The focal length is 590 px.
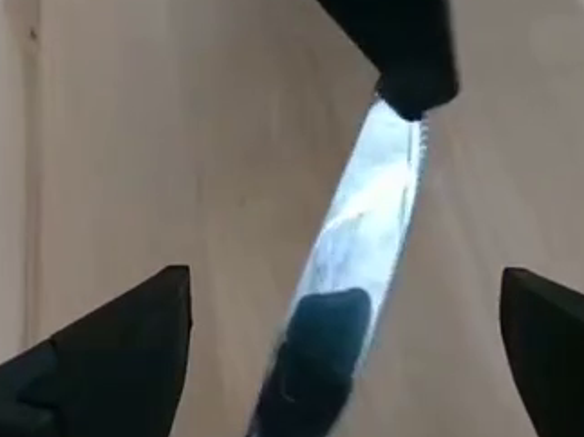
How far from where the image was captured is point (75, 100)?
191 millimetres

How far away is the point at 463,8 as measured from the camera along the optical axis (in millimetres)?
200

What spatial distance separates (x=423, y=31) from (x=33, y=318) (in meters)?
0.126

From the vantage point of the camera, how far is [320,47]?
0.195 m

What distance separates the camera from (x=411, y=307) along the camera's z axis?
15.8 centimetres

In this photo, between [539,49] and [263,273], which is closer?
[263,273]

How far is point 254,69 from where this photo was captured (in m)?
0.193

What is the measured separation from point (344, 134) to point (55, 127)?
93 mm

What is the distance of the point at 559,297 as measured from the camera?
92 millimetres

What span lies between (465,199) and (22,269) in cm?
13.0

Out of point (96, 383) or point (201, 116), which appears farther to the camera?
point (201, 116)

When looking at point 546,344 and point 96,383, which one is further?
point 546,344

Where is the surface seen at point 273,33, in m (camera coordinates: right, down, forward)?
(-0.006, -0.064, 0.199)

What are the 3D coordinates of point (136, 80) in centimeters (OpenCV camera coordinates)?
(-5.2, -4.6, 19.3)

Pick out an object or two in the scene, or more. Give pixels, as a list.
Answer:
- silver knife [335, 264]

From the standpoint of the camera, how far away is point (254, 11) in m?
0.203

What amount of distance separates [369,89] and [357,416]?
100mm

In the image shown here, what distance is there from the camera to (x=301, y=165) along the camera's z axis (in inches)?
6.98
